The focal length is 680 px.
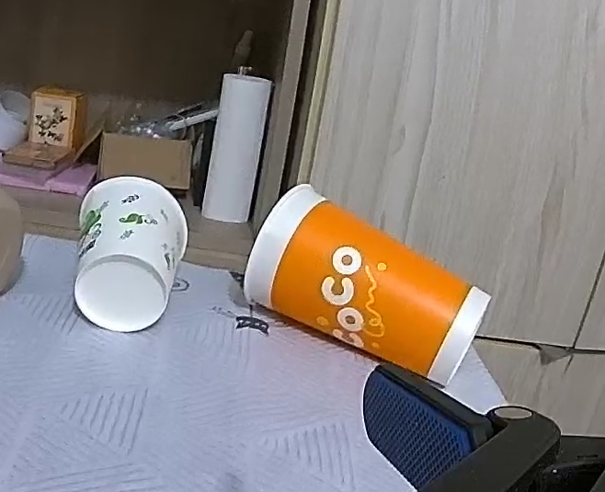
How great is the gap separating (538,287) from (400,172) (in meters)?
0.231

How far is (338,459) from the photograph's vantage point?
315 millimetres

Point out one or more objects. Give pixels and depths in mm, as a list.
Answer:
- orange paper cup [361,288]: 392 mm

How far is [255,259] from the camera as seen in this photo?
407 mm

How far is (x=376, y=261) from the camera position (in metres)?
0.395

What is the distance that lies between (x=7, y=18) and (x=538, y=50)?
740 millimetres

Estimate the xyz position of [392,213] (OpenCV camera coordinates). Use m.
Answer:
(0.097, -0.034, 0.736)

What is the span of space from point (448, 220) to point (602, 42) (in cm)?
27.0

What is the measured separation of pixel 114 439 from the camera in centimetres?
28.9

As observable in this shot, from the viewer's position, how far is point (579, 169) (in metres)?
0.743

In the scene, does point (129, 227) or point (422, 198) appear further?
point (422, 198)

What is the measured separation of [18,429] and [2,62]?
82.0 cm

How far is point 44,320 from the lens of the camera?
369 millimetres

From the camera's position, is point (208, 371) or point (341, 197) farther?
point (341, 197)

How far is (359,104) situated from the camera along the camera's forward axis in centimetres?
69.0

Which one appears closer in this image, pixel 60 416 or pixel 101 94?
pixel 60 416

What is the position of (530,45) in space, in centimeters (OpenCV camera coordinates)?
(25.2, -20.7, 68.7)

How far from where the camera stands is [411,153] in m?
0.715
